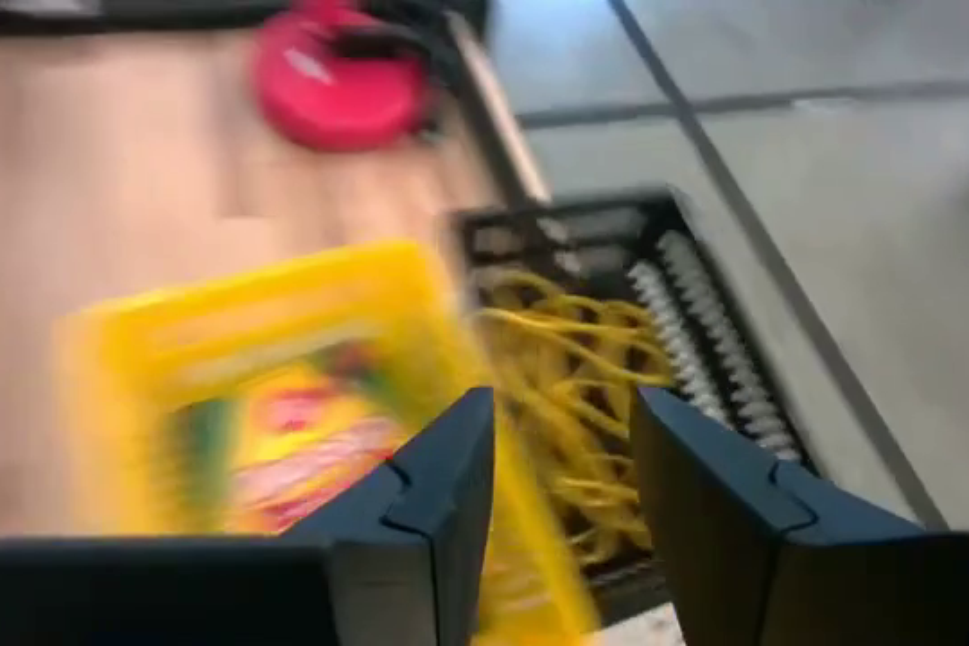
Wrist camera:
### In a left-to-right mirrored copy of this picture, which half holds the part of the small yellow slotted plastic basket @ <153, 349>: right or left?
Right.

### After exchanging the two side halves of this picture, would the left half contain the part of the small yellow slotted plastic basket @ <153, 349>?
No.

